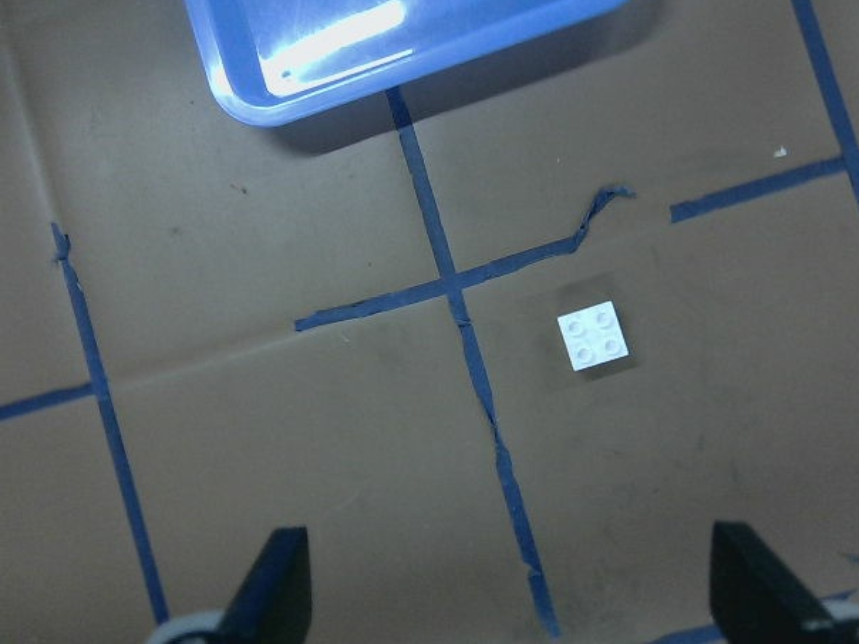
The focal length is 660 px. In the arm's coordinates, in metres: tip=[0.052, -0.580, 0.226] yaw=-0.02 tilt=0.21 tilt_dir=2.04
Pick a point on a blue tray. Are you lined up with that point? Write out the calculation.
Blue tray: at (302, 39)
Where the gripper would land: (521, 428)
Gap right in the picture: about -0.128 m
Gap up in the picture: about 0.242 m
Picture right, in the arm's axes = (cos(yaw), sin(yaw)) = (cos(-0.02), sin(-0.02)) = (1.000, -0.020)
Picture up, in the arm's axes = (-sin(yaw), cos(yaw)) = (0.020, 1.000)
Move = gap right * picture right + gap up * picture up = -0.128 * (1.000, -0.020) + 0.242 * (0.020, 1.000) = (-0.123, 0.245) m
New position = tip + move = (0.052, -0.580) + (-0.123, 0.245) = (-0.071, -0.335) m
Length of the move = sqrt((-0.123)^2 + 0.245^2) = 0.274 m
Lined up (within 0.02 m)? 0.274 >= 0.02, so no
